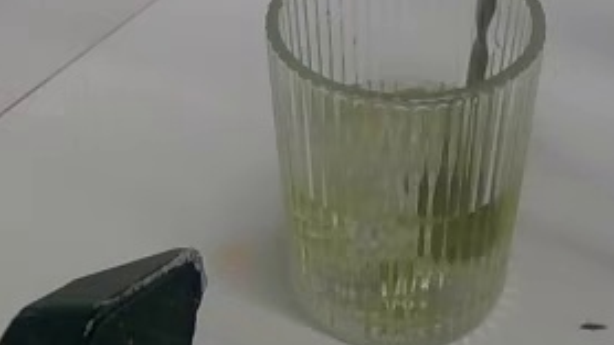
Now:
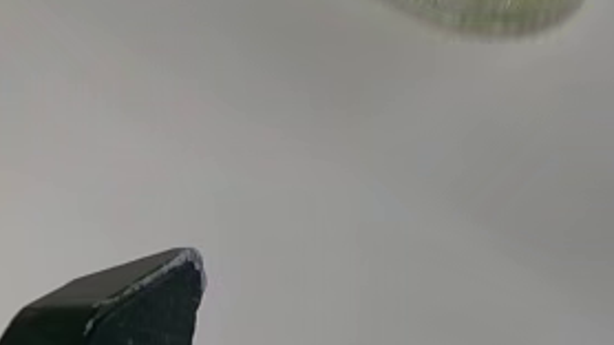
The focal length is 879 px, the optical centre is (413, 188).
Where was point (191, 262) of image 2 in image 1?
on the gripper
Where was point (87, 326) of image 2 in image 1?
on the gripper
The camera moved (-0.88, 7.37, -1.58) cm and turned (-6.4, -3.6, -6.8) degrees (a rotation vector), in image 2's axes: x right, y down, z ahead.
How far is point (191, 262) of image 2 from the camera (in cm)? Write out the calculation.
Match in image 1: it moves with the camera, so can't triangulate
Depth ≈ 10.1 cm
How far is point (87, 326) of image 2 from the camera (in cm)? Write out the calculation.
Match in image 1: it moves with the camera, so can't triangulate
Depth ≈ 7.3 cm
